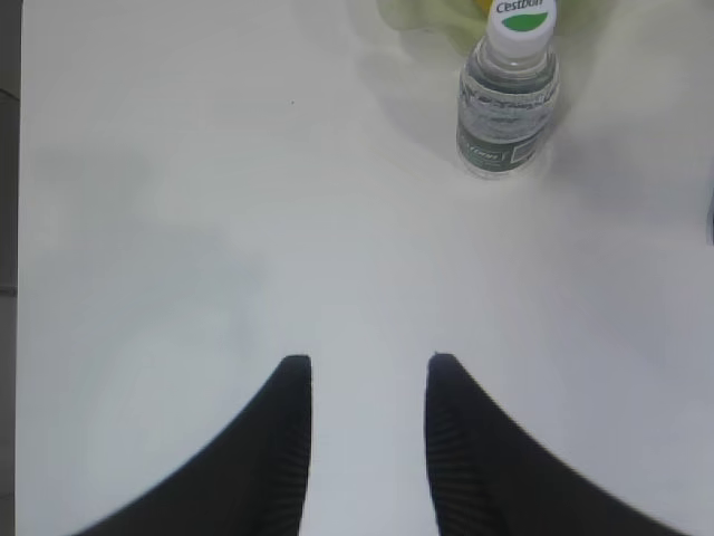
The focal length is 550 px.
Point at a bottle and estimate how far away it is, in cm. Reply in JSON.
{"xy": [509, 84], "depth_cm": 30.1}
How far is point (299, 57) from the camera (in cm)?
48.3
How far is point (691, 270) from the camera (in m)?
0.391
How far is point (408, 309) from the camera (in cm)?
42.0
